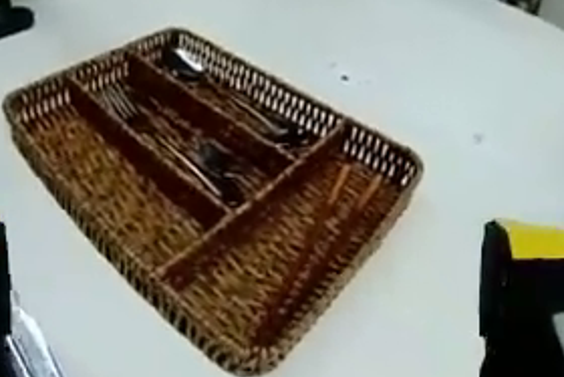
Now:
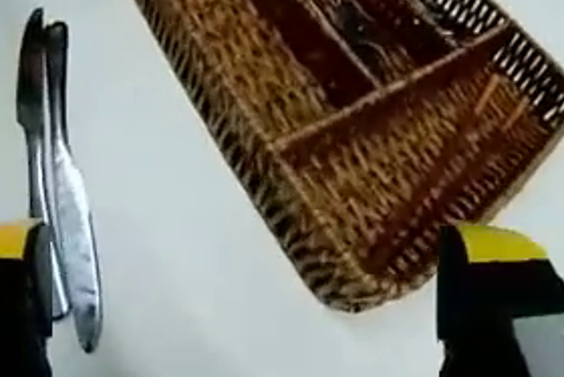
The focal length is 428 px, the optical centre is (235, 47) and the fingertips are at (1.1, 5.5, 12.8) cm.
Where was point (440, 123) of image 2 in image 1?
[299, 220]
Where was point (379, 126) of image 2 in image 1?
[245, 237]
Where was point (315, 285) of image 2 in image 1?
[220, 361]
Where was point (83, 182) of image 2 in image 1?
[37, 325]
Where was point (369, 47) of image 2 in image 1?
[227, 177]
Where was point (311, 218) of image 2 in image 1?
[192, 317]
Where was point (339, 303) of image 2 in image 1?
[242, 371]
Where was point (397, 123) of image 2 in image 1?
[261, 231]
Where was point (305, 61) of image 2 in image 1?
[177, 201]
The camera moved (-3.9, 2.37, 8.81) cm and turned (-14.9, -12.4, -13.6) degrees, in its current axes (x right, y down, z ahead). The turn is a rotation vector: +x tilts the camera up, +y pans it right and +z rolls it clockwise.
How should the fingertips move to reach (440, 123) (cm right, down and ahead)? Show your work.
Match in image 1: (299, 220)
Lens distortion: too large to triangulate
Depth ≈ 28.0 cm
Right of the camera ≈ 14.7 cm
Down from the camera ≈ 5.5 cm
Offset = (right, down, depth) − fingertips = (14.7, 5.5, 28.0) − (1.1, 5.5, 12.8) = (13.6, 0.0, 15.2) cm
Between the fingers? no
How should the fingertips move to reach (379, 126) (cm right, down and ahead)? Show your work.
Match in image 1: (245, 237)
Lens distortion: too large to triangulate
Depth ≈ 27.0 cm
Right of the camera ≈ 9.6 cm
Down from the camera ≈ 5.2 cm
Offset = (right, down, depth) − fingertips = (9.6, 5.2, 27.0) − (1.1, 5.5, 12.8) = (8.5, -0.3, 14.2) cm
Between the fingers? no
